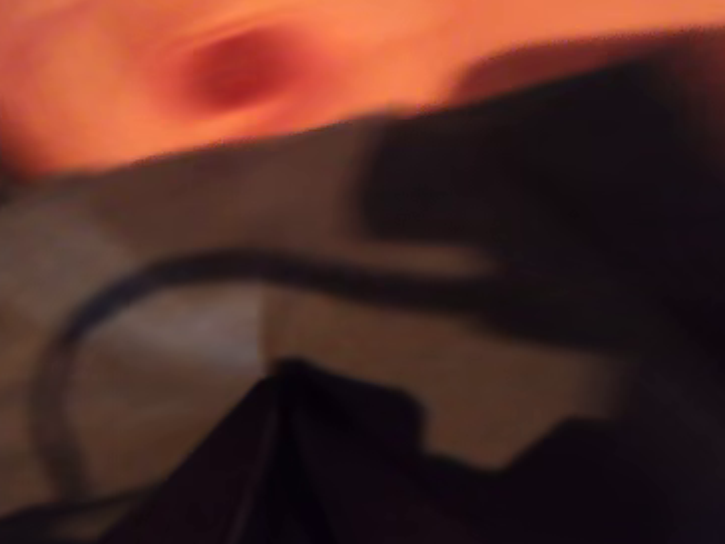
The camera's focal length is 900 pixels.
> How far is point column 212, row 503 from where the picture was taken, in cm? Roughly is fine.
9 cm.
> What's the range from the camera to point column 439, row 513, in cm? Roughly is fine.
Point column 439, row 513 sits about 9 cm away.
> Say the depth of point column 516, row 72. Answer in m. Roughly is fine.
Roughly 0.13 m from the viewpoint.
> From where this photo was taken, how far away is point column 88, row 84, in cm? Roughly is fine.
That's 18 cm.
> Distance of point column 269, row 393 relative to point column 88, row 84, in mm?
Just about 89 mm.
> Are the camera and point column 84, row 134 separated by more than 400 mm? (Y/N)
N
